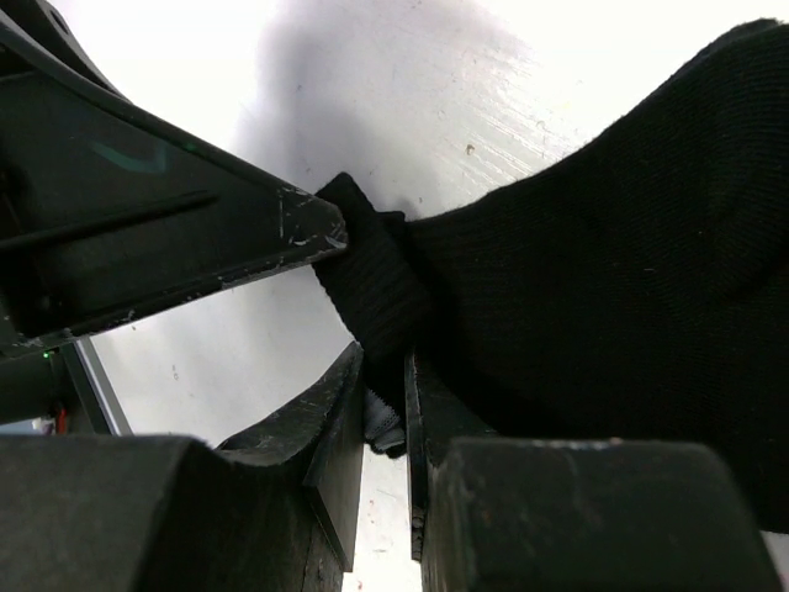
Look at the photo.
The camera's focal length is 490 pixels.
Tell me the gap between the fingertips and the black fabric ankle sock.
approx. 6.6 centimetres

